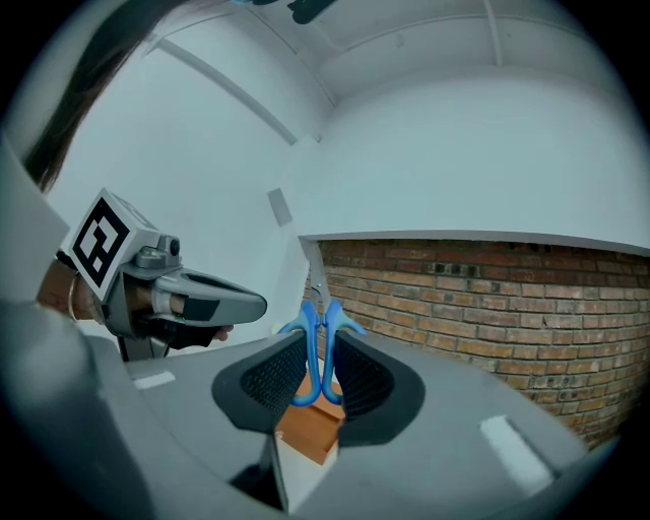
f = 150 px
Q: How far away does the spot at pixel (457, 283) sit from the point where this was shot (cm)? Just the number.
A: 49.5
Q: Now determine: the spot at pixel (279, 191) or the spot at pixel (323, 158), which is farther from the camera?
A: spot at pixel (323, 158)
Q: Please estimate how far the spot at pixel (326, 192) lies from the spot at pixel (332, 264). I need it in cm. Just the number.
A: 43.7
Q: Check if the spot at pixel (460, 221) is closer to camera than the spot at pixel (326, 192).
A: yes
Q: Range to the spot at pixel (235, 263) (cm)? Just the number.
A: 77.3
